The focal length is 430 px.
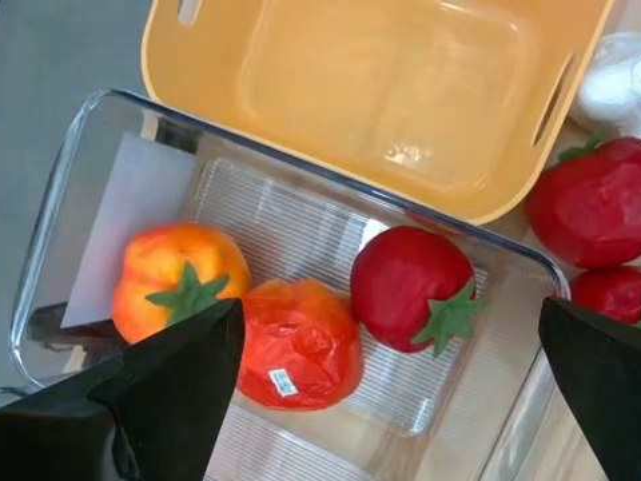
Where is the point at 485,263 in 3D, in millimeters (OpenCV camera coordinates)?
(103, 15, 263)

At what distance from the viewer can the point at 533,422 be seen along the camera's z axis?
17.0cm

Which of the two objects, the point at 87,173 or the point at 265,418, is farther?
the point at 265,418

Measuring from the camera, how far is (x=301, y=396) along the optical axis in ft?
0.76

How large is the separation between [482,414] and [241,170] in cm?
22.5

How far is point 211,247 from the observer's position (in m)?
0.25

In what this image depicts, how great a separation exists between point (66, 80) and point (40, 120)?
14.8cm

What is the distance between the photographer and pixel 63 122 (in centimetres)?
134.6

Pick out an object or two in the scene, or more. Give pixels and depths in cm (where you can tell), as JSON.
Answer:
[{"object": "orange-yellow tomato", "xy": [167, 273], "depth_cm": 23.6}, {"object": "red tomato", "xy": [413, 289], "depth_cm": 20.7}, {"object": "clear bin", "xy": [95, 174]}, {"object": "sticker", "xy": [283, 382], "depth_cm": 22.8}]

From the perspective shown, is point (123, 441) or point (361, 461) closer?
point (123, 441)

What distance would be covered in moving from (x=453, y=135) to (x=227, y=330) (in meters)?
0.21

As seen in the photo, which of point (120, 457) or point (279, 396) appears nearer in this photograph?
point (120, 457)

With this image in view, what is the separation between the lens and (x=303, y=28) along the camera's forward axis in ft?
0.93

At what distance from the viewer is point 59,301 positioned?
9.56 inches

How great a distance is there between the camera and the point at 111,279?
267 millimetres

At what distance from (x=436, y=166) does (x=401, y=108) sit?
4.2cm

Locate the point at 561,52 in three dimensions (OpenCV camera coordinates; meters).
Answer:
(0.124, -0.096, 0.213)

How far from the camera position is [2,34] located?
54.64 inches
